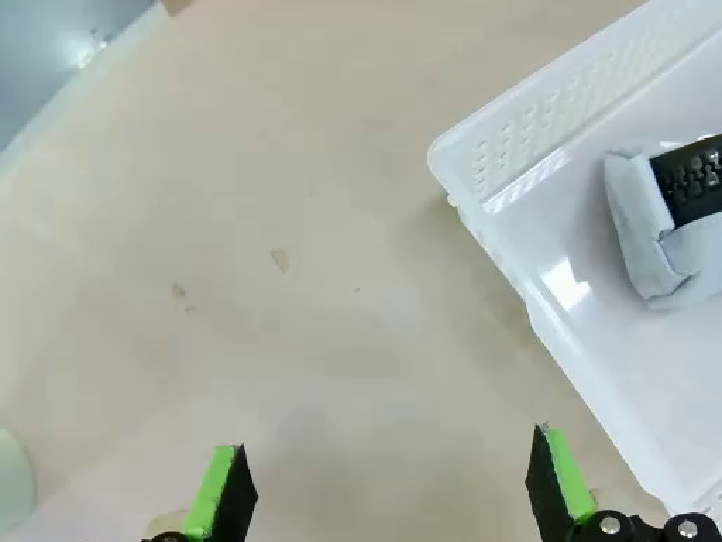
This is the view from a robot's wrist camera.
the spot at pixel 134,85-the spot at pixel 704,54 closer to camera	the spot at pixel 704,54
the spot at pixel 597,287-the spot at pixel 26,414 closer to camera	the spot at pixel 597,287
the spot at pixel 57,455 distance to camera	26.4 cm
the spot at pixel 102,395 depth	26.5 cm
